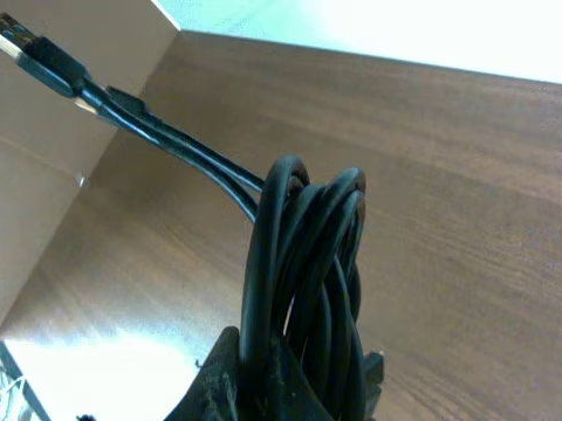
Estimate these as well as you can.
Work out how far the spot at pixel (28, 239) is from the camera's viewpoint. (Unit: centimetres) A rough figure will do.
That's 78 centimetres.
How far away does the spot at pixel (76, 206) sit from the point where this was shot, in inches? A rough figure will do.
The spot at pixel (76, 206) sits about 32 inches away.
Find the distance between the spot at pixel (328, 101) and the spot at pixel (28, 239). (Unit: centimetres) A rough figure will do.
Straight line: 68 centimetres.
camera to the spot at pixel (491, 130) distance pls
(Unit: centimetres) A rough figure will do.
Depth: 50 centimetres.
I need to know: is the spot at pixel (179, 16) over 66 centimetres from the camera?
Yes
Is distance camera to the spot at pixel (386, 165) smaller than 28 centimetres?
No
